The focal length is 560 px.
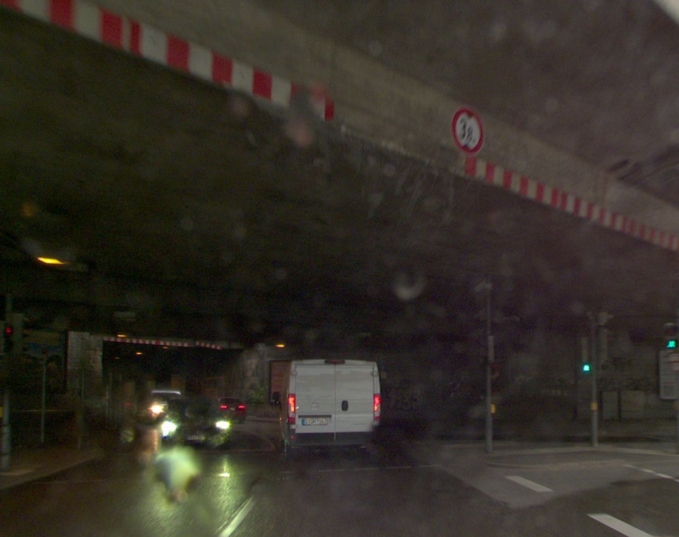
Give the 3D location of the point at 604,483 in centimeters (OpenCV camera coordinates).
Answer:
(391, 307, 746)

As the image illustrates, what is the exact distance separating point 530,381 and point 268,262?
21117 millimetres

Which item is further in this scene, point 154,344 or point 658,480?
point 154,344

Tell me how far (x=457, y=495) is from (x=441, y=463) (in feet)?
12.2

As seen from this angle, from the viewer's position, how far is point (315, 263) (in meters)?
13.3

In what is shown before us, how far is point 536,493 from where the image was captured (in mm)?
6911

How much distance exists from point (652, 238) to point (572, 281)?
4.06 metres

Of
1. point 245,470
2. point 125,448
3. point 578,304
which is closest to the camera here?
point 245,470

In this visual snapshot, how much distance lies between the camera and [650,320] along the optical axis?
21.0 meters

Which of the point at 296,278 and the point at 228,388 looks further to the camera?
the point at 228,388

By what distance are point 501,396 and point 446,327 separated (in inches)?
244

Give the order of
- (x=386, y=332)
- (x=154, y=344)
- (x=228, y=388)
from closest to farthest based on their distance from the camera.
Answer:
1. (x=386, y=332)
2. (x=154, y=344)
3. (x=228, y=388)

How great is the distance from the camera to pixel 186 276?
15.6 m

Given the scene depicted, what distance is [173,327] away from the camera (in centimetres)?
2602

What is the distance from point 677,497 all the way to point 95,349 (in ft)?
107

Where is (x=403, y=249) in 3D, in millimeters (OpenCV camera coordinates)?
(1354, -351, 11646)

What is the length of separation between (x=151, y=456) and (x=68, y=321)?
12.7 meters

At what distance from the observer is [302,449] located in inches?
472

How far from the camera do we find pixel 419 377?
32.1m

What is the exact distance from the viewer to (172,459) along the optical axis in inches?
509

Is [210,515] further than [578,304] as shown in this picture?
No

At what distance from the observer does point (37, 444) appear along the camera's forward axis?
15.8 meters

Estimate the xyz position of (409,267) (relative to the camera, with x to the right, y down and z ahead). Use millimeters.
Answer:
(1683, 2, 13304)
